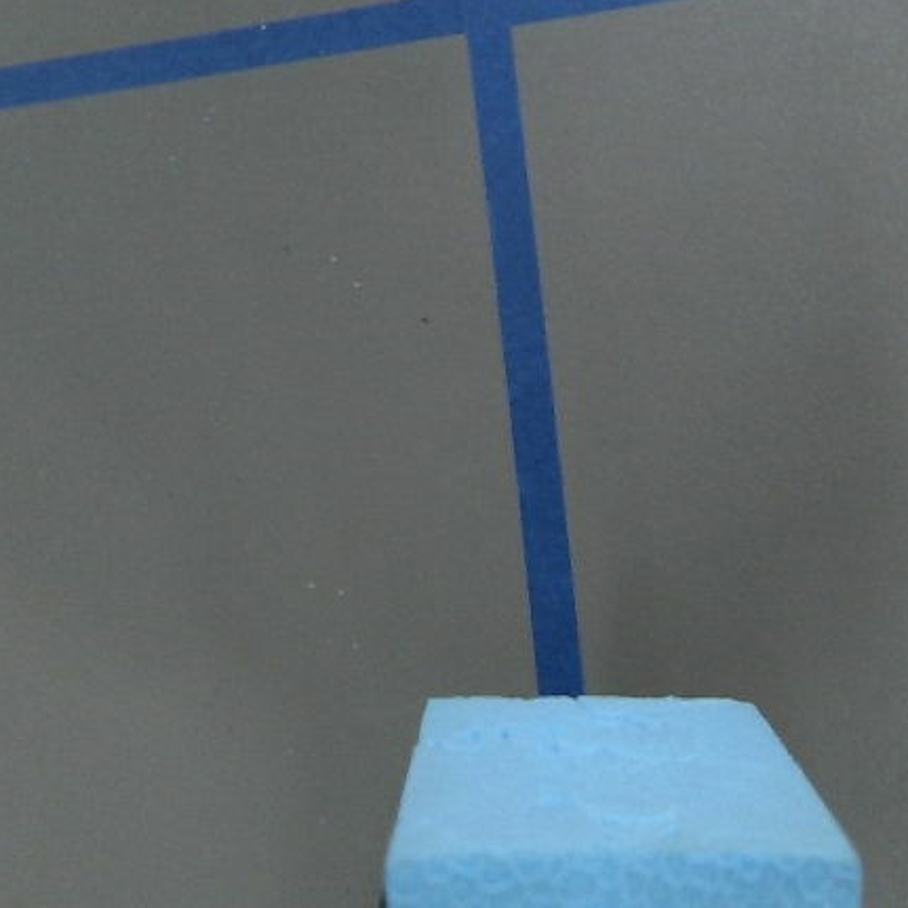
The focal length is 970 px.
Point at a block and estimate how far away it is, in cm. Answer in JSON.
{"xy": [544, 801], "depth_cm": 10.9}
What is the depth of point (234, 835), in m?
0.219
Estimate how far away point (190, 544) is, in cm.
22.3
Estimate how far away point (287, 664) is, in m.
0.219
